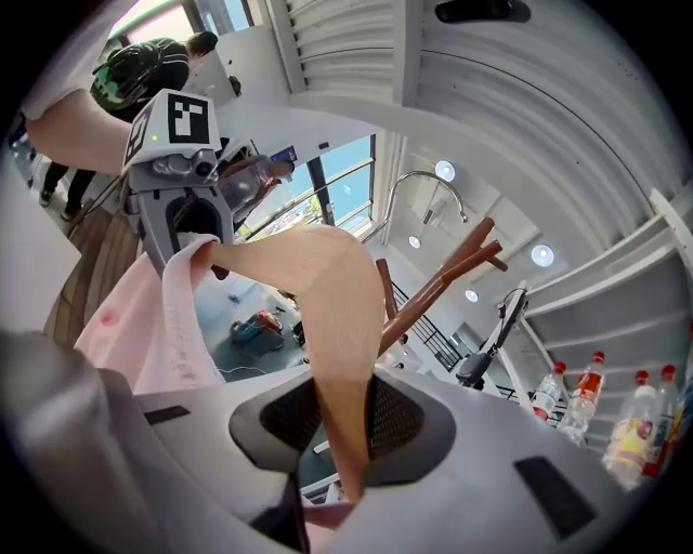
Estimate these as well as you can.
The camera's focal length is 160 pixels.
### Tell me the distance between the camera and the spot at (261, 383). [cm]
7

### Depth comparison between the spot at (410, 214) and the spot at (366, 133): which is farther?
spot at (410, 214)

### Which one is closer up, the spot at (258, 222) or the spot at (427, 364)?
spot at (258, 222)

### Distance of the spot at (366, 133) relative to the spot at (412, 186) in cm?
188

